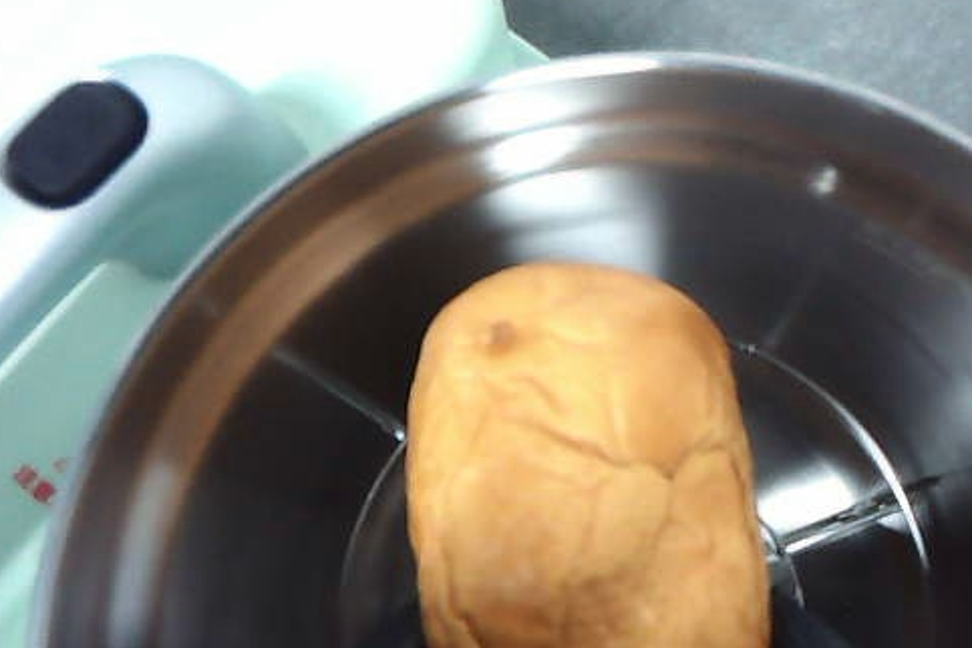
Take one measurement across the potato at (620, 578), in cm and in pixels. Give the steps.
True size: about 4.0 cm
Edges: (419, 593), (766, 568)
Apparent size = sqrt((766 - 419)^2 + (593 - 568)^2) = 348 px
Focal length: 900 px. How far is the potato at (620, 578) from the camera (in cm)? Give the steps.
Depth = focal length * true size / apparent size = 900 * 4.0 / 348 = 10.3 cm
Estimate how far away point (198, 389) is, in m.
0.126
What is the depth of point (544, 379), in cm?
10.7
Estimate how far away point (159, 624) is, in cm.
12.5
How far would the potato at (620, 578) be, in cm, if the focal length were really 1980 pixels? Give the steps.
Depth = focal length * true size / apparent size = 1980 * 4.0 / 348 = 22.8 cm
